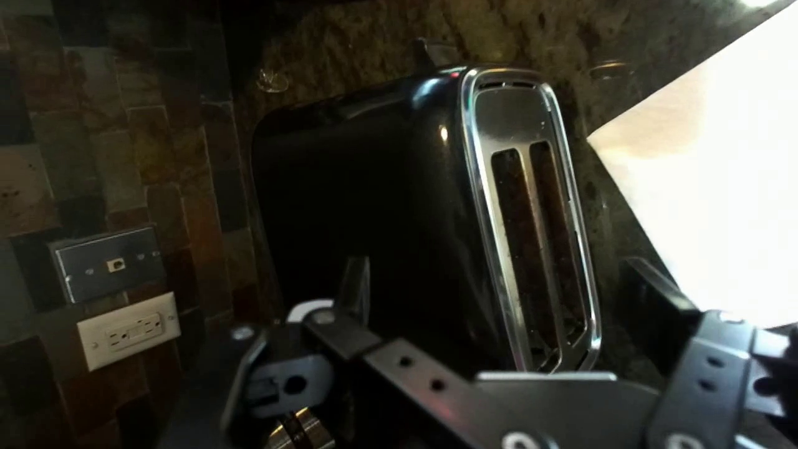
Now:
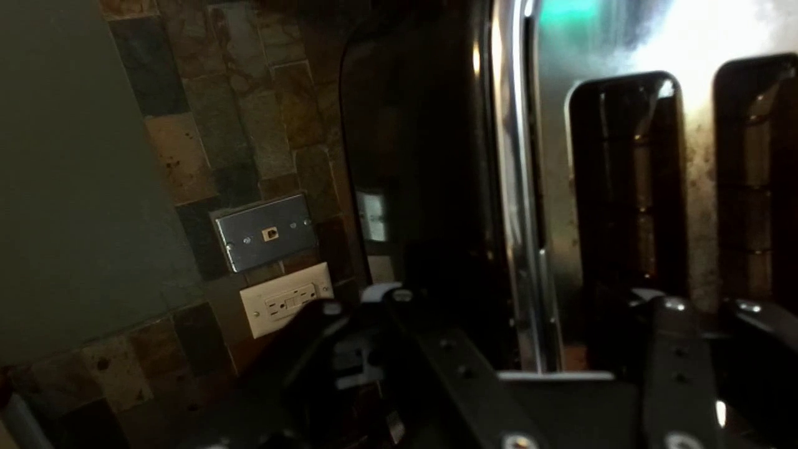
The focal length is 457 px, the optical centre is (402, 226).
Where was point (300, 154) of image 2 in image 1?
[151, 190]
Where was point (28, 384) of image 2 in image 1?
out of view
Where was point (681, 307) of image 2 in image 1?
on the gripper
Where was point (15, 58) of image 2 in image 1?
out of view
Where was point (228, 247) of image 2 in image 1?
[67, 278]
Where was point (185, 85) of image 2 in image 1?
[33, 118]
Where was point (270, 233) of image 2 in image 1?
[116, 264]
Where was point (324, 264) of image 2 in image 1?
[171, 294]
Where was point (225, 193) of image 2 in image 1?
[68, 224]
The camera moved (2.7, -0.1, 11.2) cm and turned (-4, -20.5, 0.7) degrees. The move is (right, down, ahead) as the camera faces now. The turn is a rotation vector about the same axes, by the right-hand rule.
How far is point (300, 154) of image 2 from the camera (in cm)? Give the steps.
Same point in image 1: (151, 190)
Lens distortion: small
With the camera's turn undone = (151, 190) rotated by (4, 20.5, -0.7) degrees = (334, 165)
Shift in x = 334 - 300 = 34 px
Pixels from centre = 334 - 402 = -68 px
Depth = (focal length * move right - pixels from centre * move ahead) / shift = (457 * 2.7 - (-68) * 11.2) / 34 = (1233.9 - (-761.6)) / 34 = 1995.5 / 34 = 58.7 cm
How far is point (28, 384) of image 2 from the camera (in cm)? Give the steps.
Same point in image 1: out of view, so can't triangulate
Estimated depth: about 51.3 cm
